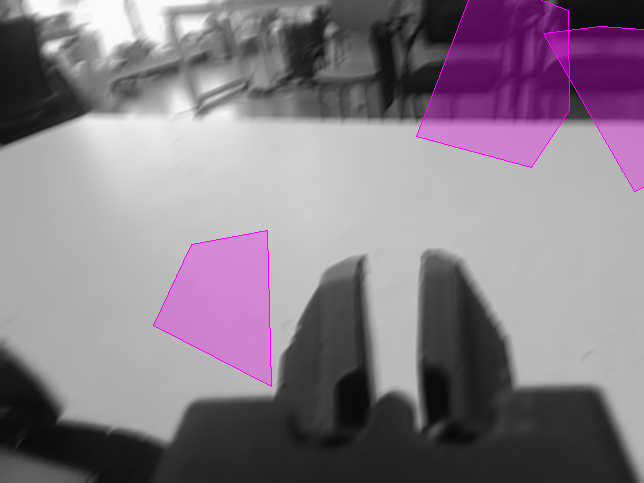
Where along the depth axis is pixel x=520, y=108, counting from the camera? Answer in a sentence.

I'd say 247.2 centimetres.

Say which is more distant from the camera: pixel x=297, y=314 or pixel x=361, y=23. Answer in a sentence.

Pixel x=361, y=23 sits farther back.

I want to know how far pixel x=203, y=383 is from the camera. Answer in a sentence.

I'd say 28.0 centimetres.

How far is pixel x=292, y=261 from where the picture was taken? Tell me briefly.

Maybe 38.9 centimetres.

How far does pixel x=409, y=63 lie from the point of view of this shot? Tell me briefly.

Roughly 261.1 centimetres.

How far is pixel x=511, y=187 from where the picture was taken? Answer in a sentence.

The depth is 43.6 centimetres.

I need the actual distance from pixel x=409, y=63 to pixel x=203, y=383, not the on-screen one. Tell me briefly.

Best guess: 260.4 centimetres.

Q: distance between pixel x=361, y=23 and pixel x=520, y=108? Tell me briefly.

Approximately 94.5 centimetres.

